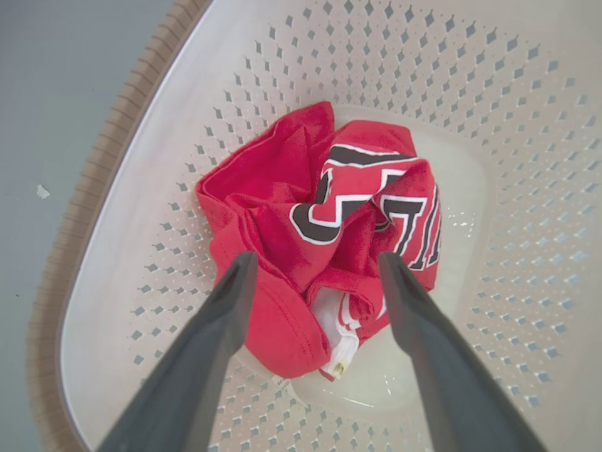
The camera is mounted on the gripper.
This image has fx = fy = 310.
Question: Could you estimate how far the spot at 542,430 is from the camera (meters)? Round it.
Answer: About 0.13 meters.

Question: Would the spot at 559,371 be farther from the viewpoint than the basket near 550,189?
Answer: Nope.

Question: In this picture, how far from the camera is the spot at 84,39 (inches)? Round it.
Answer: About 15 inches.

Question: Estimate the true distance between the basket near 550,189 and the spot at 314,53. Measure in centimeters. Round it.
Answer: About 18 centimeters.

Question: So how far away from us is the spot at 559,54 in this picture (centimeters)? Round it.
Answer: About 14 centimeters.

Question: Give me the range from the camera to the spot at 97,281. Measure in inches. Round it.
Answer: About 6 inches.

